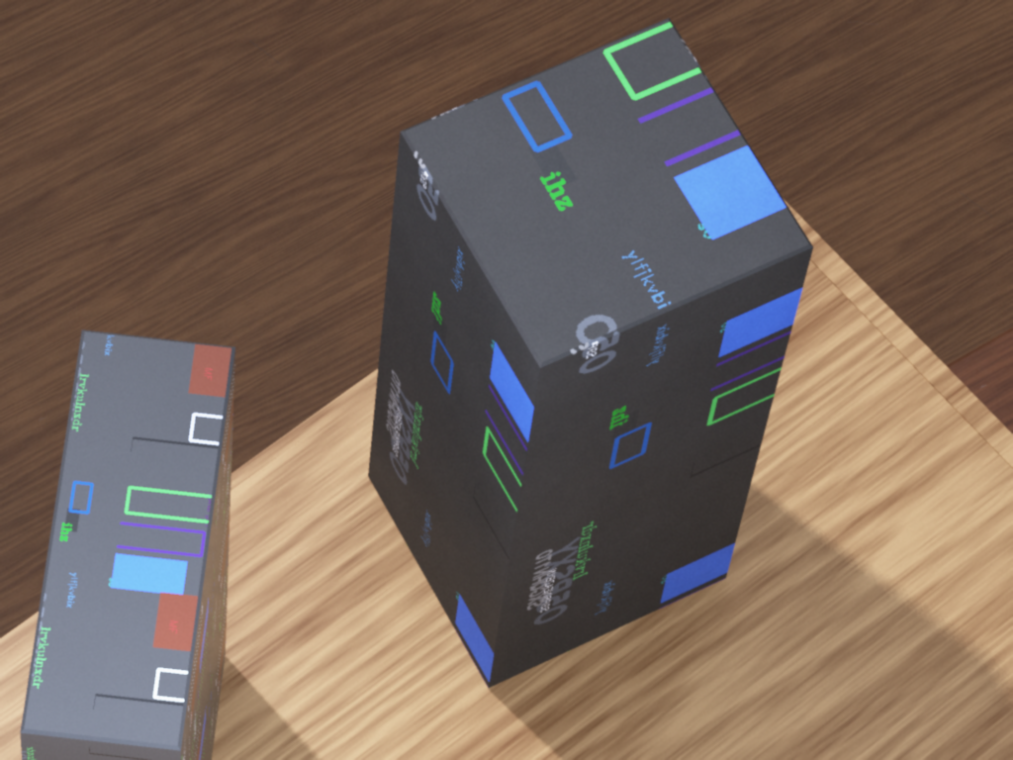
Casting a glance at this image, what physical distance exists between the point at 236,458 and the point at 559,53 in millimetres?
346

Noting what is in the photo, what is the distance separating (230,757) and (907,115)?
5.446 feet

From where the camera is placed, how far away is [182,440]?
1041 mm

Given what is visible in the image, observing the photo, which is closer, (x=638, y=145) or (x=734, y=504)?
(x=638, y=145)

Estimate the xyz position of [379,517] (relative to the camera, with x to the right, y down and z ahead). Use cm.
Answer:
(-3.5, 3.7, 123.3)

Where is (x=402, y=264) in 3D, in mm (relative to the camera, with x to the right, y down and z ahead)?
(-26, -29, 1119)

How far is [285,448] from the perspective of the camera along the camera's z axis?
124.1 cm

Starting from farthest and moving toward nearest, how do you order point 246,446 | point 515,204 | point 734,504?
point 246,446, point 734,504, point 515,204

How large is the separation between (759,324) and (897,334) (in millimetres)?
186

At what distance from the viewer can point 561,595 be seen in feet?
3.868

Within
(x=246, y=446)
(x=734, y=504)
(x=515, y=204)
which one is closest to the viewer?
(x=515, y=204)

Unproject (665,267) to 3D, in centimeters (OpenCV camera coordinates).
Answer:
(3.7, -2.6, 106.0)

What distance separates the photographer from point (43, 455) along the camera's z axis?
8.714 ft

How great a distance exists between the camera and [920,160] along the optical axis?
2790 mm

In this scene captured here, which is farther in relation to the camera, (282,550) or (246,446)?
(246,446)

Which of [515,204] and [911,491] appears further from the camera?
[911,491]

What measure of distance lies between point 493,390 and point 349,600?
0.148 meters

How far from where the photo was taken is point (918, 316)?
8.988ft

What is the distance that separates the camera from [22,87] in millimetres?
2770

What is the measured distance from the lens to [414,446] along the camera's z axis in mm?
1180

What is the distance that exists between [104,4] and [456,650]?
64.24 inches

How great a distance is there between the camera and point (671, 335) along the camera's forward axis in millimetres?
1069
